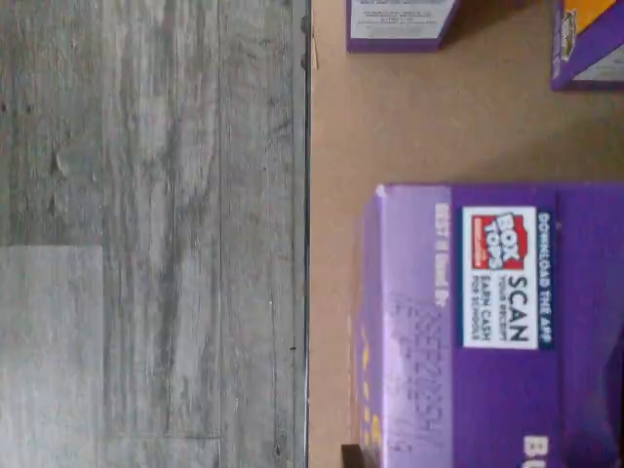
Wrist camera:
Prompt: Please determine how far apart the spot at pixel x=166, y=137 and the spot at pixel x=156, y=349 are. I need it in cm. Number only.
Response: 14

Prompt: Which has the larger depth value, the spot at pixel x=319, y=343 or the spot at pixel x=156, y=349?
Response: spot at pixel x=156, y=349

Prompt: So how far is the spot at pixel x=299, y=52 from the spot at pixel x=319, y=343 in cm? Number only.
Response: 19

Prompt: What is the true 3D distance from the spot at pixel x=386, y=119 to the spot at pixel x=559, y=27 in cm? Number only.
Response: 9

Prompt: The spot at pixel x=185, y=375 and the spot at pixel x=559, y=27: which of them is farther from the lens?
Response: spot at pixel x=185, y=375

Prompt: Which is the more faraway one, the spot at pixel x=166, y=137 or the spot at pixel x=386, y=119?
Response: spot at pixel x=166, y=137

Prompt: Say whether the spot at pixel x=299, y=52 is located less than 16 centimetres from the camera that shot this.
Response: Nope

